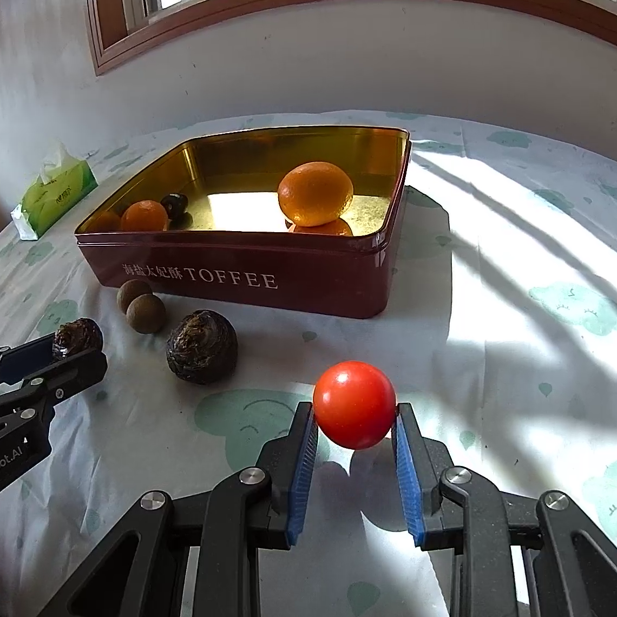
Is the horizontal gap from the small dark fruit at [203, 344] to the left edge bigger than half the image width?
no
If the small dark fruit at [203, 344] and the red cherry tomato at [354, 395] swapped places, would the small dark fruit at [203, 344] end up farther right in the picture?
yes
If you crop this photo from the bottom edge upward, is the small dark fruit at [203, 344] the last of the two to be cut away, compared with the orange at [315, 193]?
no
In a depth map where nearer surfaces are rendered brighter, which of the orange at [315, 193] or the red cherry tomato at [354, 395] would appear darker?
the orange
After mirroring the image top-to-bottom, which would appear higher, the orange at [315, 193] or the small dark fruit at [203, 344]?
the small dark fruit
